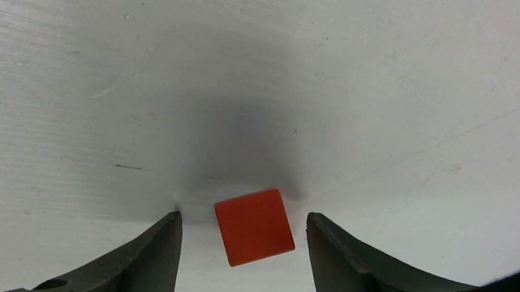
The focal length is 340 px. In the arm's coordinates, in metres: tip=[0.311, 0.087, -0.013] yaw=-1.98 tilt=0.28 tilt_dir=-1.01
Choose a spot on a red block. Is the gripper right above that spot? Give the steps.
Red block: at (253, 222)
Where the gripper would land: (248, 211)
Gap right in the picture: about 0.001 m
Gap up in the picture: about 0.000 m
Picture right, in the arm's axes = (cos(yaw), sin(yaw)) = (cos(-1.98), sin(-1.98)) = (-0.398, -0.917)
Picture up, in the arm's axes = (-sin(yaw), cos(yaw)) = (0.917, -0.398)
Move = gap right * picture right + gap up * picture up = 0.001 * (-0.398, -0.917) + 0.000 * (0.917, -0.398) = (0.000, -0.001) m
New position = tip + move = (0.311, 0.087) + (0.000, -0.001) = (0.311, 0.086) m
Length of the move = sqrt(0.000^2 + (-0.001)^2) = 0.001 m
Lined up (within 0.02 m)? 0.001 < 0.02, so yes
